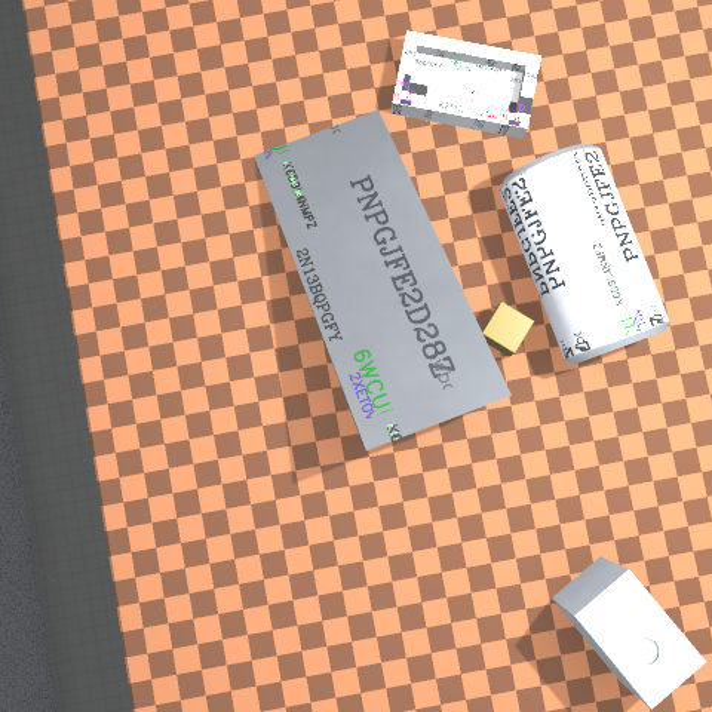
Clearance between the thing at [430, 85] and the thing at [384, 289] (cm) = 0.7
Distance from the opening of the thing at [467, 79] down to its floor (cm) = 1.2
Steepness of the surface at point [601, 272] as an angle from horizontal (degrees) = 5
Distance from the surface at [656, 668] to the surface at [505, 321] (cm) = 21.9
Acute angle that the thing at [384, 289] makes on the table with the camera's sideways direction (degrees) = 69
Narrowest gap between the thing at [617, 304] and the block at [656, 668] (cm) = 12.1
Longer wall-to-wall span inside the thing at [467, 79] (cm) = 7.2
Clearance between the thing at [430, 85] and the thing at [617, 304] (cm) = 2.9
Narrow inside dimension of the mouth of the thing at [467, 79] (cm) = 3.2
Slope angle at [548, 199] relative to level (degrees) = 29
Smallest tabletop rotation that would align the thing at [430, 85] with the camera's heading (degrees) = 79
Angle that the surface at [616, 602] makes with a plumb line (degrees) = 90
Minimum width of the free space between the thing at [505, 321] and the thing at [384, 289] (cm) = 0.6
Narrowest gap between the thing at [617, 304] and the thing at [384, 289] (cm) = 4.6
